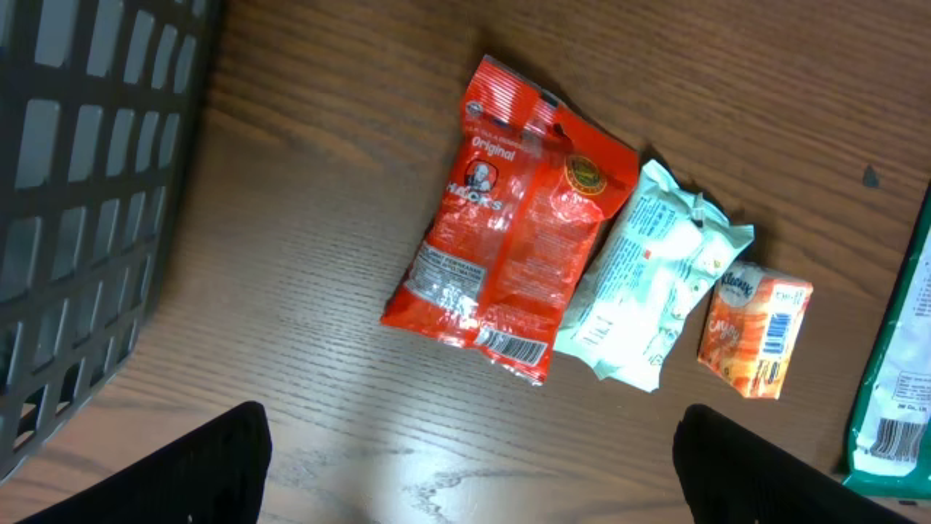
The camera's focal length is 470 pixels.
Query: Current distance from fingertips to the snack bag at pixel <544, 173>?
[A] 0.187 m
[B] 0.123 m
Result: A
